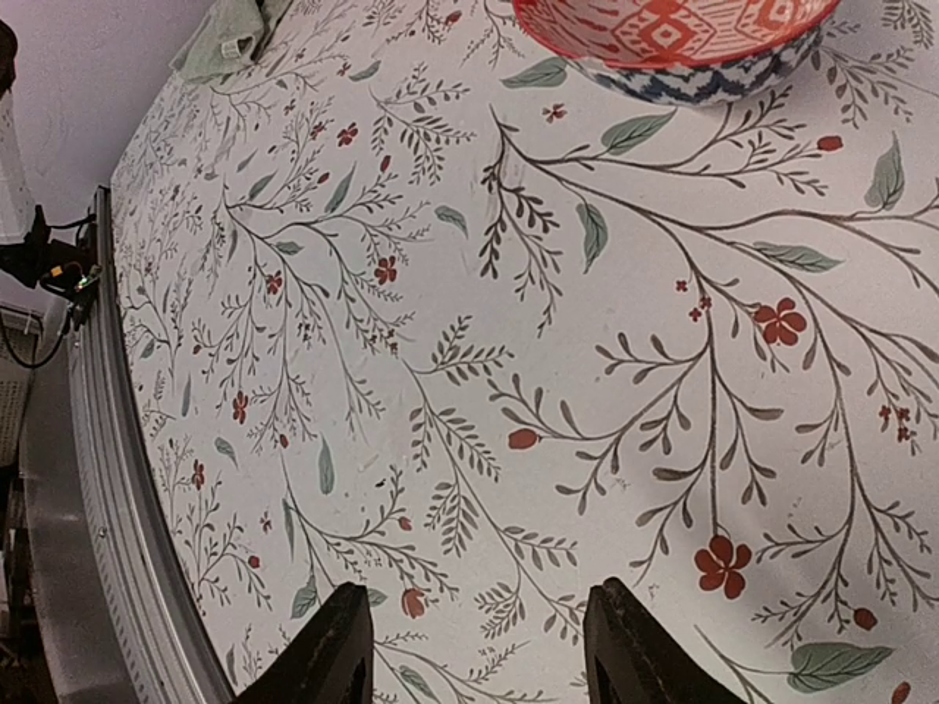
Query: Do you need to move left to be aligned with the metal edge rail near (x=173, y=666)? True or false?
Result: True.
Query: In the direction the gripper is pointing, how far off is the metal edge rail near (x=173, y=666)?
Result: Approximately 8.0 centimeters.
